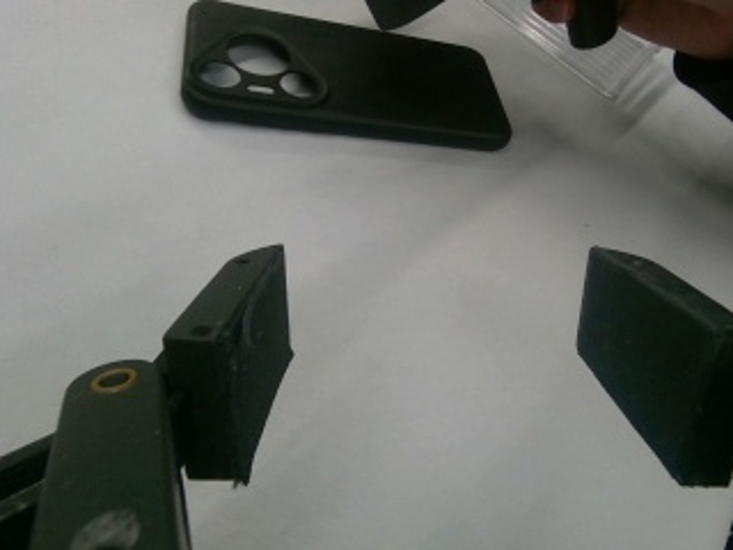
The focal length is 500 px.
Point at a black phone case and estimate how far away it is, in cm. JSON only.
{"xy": [404, 88], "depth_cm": 25.7}
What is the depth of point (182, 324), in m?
0.074
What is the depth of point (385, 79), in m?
0.256
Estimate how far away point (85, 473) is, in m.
0.053
